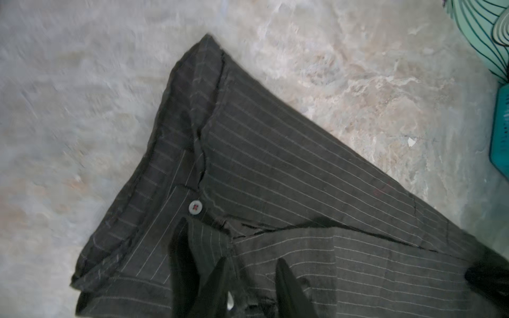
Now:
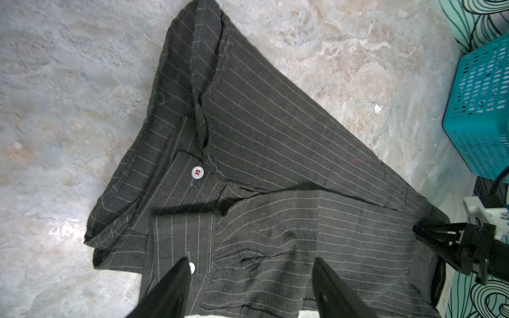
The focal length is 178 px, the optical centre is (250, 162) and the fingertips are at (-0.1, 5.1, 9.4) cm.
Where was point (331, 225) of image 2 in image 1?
[353, 270]
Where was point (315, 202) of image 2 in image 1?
[331, 242]
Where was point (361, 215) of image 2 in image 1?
[391, 258]
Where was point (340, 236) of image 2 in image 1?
[366, 284]
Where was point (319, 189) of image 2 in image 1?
[335, 226]
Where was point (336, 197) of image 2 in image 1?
[357, 235]
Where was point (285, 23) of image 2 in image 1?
[311, 66]
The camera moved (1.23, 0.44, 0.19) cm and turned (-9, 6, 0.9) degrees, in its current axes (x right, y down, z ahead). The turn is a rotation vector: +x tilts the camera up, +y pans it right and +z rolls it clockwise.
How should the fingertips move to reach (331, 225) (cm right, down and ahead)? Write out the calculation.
In image 1: (353, 270)
Lens distortion: small
Corrected for the turn = (353, 270) rotated by (9, -6, -0.9) degrees = (324, 229)
Parallax in x = 324 - 331 = -7 px, too small to triangulate
Estimated depth ≈ 26.1 cm
Right of the camera ≈ 11.8 cm
Down from the camera ≈ 8.6 cm
Offset = (right, down, depth) - fingertips = (11.8, 8.6, 26.1) - (-0.1, 5.1, 9.4) = (11.9, 3.5, 16.7) cm
Between the fingers? no
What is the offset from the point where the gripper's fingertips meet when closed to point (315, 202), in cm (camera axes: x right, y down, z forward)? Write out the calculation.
In image 1: (331, 242)
Lens distortion: small
Corrected for the turn = (331, 242) rotated by (9, -6, -0.9) degrees = (307, 207)
Parallax in x = 307 - 315 = -8 px, too small to triangulate
Estimated depth ≈ 23.9 cm
Right of the camera ≈ 8.7 cm
Down from the camera ≈ 5.0 cm
Offset = (right, down, depth) - fingertips = (8.7, 5.0, 23.9) - (-0.1, 5.1, 9.4) = (8.8, -0.1, 14.5) cm
Between the fingers? no
